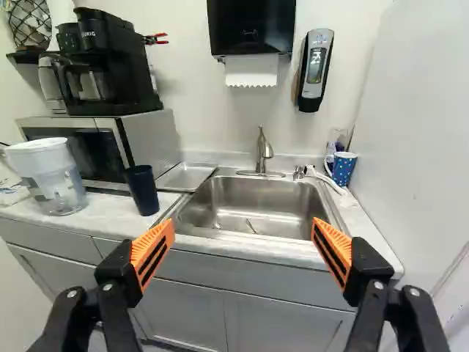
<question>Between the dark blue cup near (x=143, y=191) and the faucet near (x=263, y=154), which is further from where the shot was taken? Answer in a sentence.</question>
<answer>When the faucet near (x=263, y=154) and the dark blue cup near (x=143, y=191) are compared by camera distance, the farther is the faucet.</answer>
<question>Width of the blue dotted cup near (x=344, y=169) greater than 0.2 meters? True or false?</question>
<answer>False</answer>
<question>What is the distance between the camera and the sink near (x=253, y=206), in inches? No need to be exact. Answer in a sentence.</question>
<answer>Along the camera's viewing axis, the sink near (x=253, y=206) is 37 inches out.</answer>
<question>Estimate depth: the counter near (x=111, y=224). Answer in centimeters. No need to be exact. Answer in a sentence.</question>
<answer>The estimated depth of the counter near (x=111, y=224) from the camera is 58 centimeters.</answer>
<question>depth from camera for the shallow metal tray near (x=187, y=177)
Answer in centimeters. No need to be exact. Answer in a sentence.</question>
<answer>The camera sees the shallow metal tray near (x=187, y=177) at a depth of 91 centimeters.</answer>
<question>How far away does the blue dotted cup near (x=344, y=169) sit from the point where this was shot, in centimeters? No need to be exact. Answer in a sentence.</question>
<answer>The blue dotted cup near (x=344, y=169) sits 74 centimeters from the camera.</answer>
